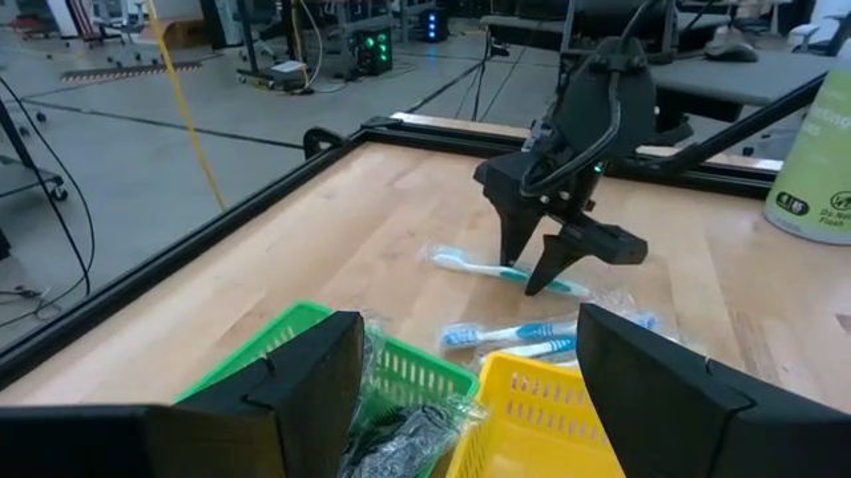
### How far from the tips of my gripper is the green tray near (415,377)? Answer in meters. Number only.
0.190

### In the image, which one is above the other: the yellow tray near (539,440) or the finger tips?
the finger tips

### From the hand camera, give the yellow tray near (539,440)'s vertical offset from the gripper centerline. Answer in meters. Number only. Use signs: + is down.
0.169

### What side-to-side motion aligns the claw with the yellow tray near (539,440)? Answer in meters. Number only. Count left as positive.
-0.064

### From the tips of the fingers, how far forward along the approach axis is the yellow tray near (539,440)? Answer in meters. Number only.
0.130

